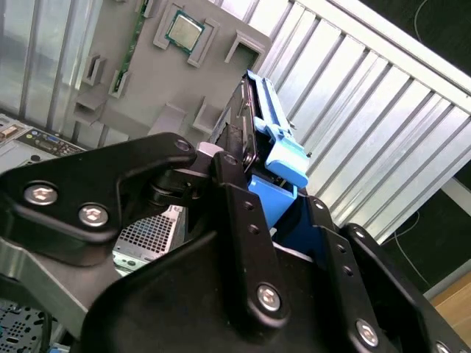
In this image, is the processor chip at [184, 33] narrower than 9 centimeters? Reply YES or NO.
YES
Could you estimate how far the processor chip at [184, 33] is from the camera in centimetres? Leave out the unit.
35.6
